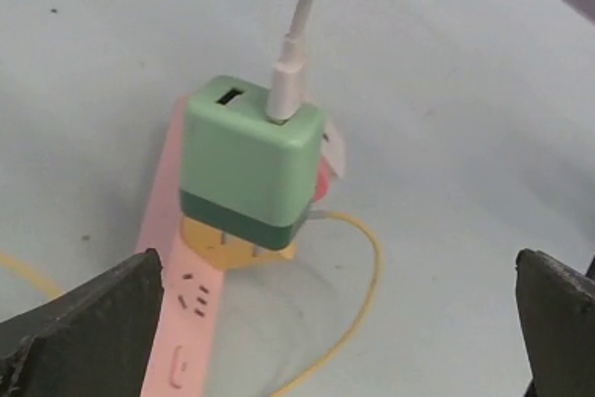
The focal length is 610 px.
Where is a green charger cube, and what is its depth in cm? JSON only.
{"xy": [248, 168], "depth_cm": 18.1}
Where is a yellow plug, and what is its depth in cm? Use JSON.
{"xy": [226, 253], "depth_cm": 30.1}
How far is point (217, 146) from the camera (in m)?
0.18
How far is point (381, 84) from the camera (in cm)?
46.9
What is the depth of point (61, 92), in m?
0.37
